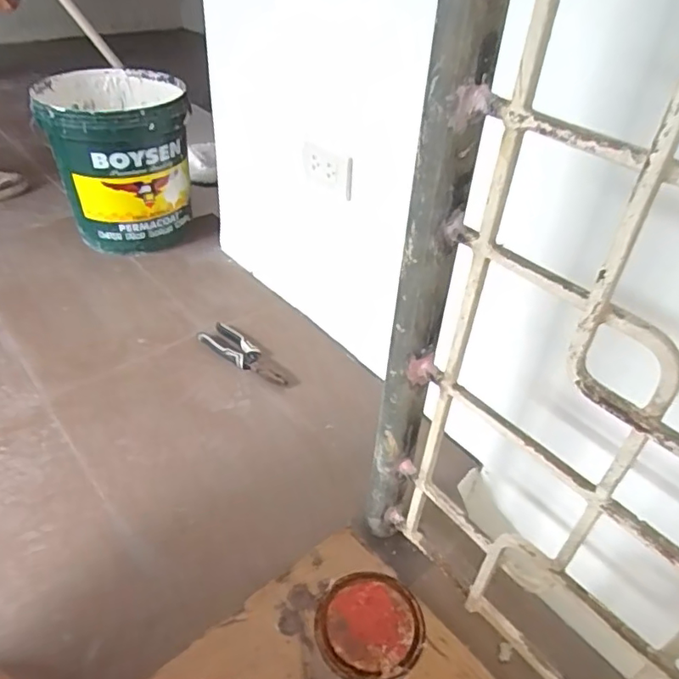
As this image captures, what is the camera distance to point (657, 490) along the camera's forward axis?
2.042 feet

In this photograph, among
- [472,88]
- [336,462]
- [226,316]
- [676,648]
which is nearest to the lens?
[472,88]

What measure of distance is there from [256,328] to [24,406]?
1.371 ft

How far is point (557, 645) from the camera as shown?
67.4 centimetres

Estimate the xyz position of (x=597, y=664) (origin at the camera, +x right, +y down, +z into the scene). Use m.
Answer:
(0.302, 0.381, 0.649)

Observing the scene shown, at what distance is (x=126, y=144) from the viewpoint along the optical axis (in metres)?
1.105

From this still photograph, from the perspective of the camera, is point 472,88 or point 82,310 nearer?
point 472,88

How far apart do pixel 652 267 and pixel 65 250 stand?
49.10 inches

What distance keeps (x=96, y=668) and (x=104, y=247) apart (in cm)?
93.5

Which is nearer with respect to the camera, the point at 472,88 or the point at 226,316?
the point at 472,88

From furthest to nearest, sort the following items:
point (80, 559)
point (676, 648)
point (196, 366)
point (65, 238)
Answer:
point (65, 238) > point (196, 366) > point (80, 559) > point (676, 648)

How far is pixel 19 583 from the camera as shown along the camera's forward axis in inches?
26.89

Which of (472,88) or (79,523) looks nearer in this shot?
(472,88)

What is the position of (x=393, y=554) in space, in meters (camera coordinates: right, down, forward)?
(0.071, 0.284, 0.733)

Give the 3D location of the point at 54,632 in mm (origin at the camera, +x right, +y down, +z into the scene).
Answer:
(-327, 336, 637)

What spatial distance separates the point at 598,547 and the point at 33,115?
4.109 ft

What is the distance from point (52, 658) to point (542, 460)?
1.878 feet

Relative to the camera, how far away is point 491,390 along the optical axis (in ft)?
2.487

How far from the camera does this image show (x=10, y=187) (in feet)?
4.997

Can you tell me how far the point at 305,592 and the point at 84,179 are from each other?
3.096 ft

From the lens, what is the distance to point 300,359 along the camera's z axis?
1.021m

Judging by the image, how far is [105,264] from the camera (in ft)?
4.231

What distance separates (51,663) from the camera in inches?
24.13
